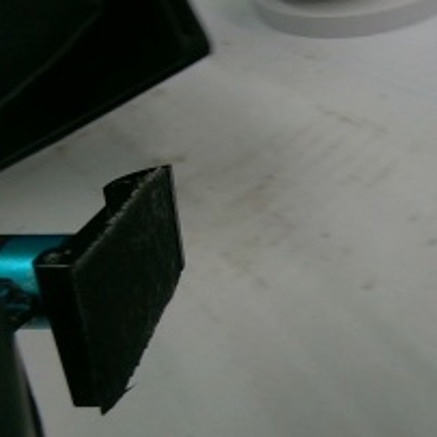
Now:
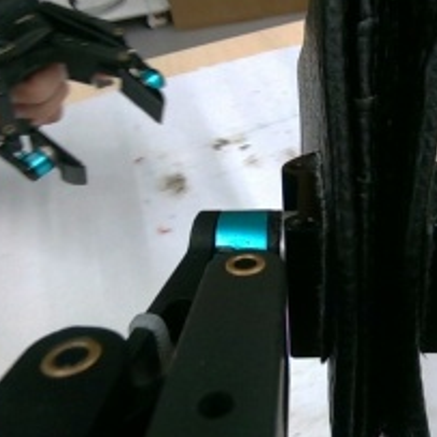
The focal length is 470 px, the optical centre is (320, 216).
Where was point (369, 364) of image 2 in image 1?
moved
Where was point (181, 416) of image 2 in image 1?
on the gripper
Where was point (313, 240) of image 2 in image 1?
on the gripper
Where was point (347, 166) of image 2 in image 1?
moved
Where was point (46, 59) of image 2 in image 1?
out of view
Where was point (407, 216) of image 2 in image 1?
moved
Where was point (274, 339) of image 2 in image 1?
on the gripper
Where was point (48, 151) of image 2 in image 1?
out of view
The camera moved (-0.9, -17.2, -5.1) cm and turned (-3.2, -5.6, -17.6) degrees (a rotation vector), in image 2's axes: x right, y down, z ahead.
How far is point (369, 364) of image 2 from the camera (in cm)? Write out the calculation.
Match in image 1: it moved, so can't triangulate
Estimated depth ≈ 8.9 cm
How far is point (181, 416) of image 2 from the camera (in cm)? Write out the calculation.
Match in image 1: it moves with the camera, so can't triangulate
Estimated depth ≈ 4.9 cm
